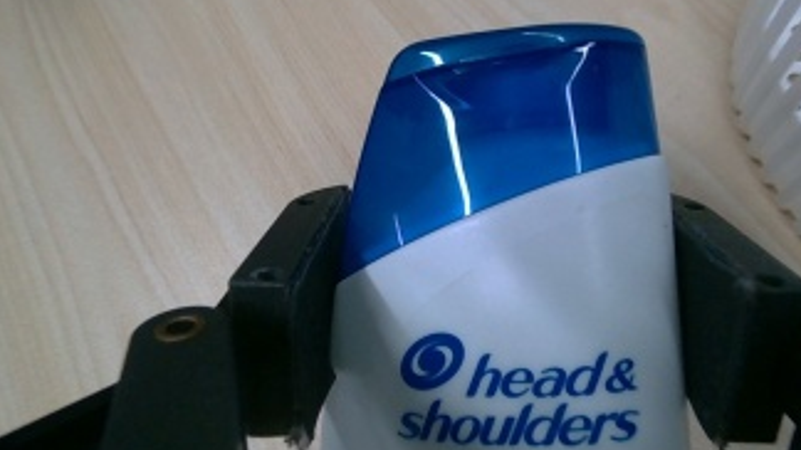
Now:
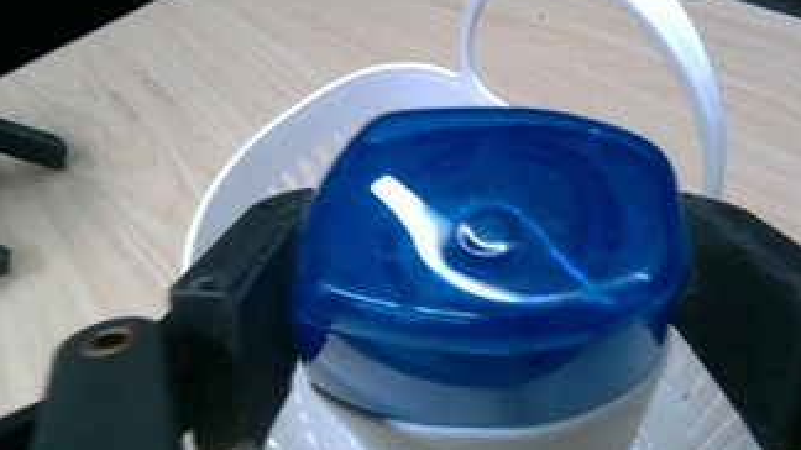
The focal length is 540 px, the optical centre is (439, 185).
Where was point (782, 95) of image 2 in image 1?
out of view
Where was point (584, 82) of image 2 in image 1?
out of view
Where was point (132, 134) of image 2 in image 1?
out of view
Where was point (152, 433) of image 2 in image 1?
on the gripper
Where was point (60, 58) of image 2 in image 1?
out of view
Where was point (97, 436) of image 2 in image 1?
on the gripper
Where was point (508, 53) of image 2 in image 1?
out of view
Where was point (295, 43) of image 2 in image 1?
out of view
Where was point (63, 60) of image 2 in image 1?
out of view
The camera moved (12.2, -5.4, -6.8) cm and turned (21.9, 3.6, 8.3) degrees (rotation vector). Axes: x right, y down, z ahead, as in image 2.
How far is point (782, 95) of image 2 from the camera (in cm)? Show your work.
Same point in image 1: out of view, so can't triangulate
Estimated depth ≈ 29.4 cm
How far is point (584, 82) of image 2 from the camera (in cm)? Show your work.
Same point in image 1: out of view, so can't triangulate
Estimated depth ≈ 32.4 cm
